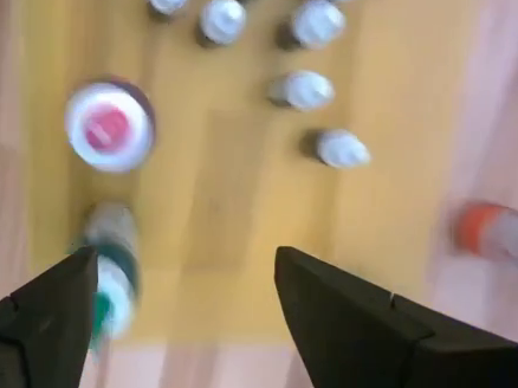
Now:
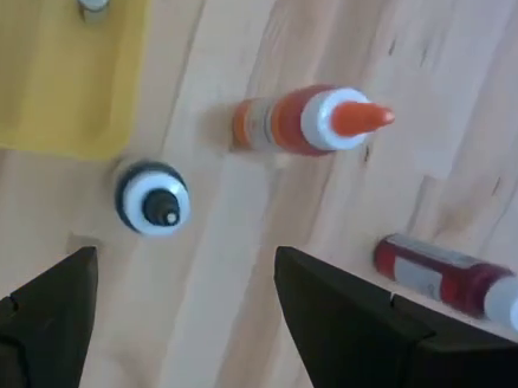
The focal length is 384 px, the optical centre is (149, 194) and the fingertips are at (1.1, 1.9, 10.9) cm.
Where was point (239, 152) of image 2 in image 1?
[462, 257]
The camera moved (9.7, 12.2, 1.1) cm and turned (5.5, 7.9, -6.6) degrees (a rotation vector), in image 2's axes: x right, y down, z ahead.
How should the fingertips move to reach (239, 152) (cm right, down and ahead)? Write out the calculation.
Match in image 1: (462, 257)
Lens distortion: small
Without the rotation = (462, 257) rotated by (-5.5, -7.9, 6.6) degrees = (378, 318)
Parallax in y = 318 - 152 = 166 px
Pixels from centre = 318 - 194 = 124 px
Depth = (focal length * move down - pixels from centre * move ahead) / parallax = (384 * 12.2 - 124 * 1.1) / 166 = (4684.8 - 136.4) / 166 = 4548.4 / 166 = 27.4 cm
Right of the camera = (x - centre x) * depth / focal length = (239 - 149) * 27.4 / 384 = 6.4 cm
Down from the camera = (y - centre y) * depth / focal length = (152 - 194) * 27.4 / 384 = -3.0 cm
From the fingertips = (right, down, depth) - fingertips = (6.4, -3.0, 27.4) - (1.1, 1.9, 10.9) = (5.3, -4.9, 16.5) cm
Would the fingertips close on that exact spot? no
